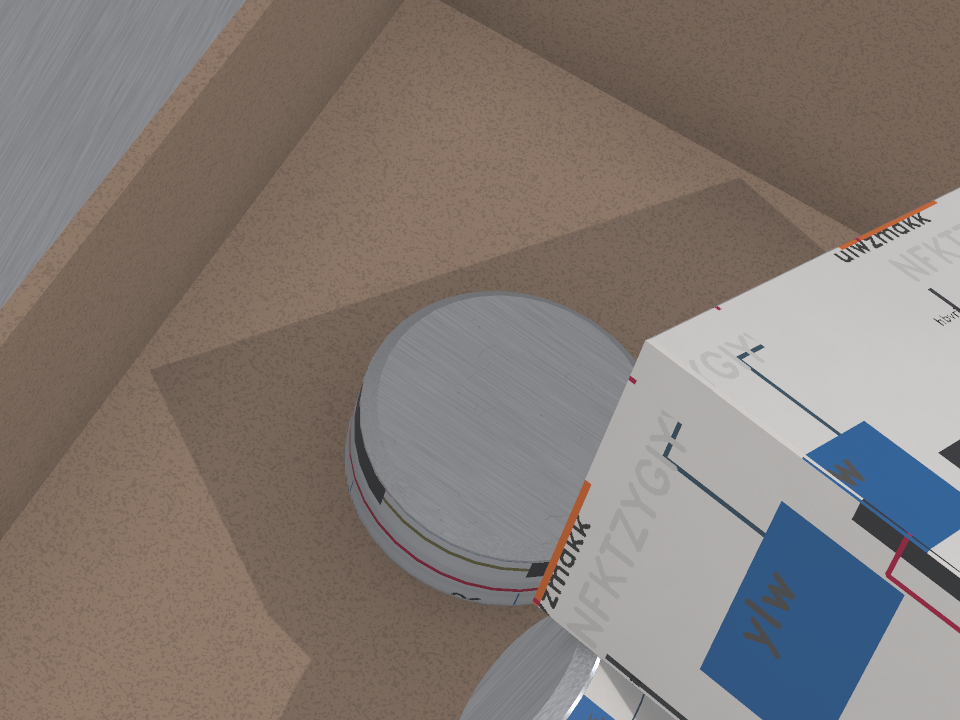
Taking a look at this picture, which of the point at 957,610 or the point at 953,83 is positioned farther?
the point at 953,83

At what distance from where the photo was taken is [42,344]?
71.0cm

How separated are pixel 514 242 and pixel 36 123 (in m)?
0.145

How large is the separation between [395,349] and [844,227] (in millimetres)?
170

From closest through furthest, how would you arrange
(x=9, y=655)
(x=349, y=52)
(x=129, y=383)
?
(x=9, y=655) → (x=129, y=383) → (x=349, y=52)

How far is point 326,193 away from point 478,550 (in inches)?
5.54

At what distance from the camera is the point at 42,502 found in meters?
0.788

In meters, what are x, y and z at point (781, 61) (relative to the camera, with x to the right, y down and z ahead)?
(0.088, -0.087, 0.851)

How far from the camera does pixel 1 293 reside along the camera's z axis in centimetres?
82.3

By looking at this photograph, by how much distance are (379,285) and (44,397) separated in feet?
0.449

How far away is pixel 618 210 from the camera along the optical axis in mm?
877

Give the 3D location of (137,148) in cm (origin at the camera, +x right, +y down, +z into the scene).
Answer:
(-8.4, -5.2, 71.2)

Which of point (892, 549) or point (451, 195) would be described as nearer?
point (892, 549)

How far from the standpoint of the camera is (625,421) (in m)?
0.657

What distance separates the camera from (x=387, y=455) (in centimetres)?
77.7

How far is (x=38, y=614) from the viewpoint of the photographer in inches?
30.35

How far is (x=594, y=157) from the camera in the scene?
2.906 feet

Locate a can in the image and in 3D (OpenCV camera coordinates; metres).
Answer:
(481,438), at (0.000, 0.021, 0.785)
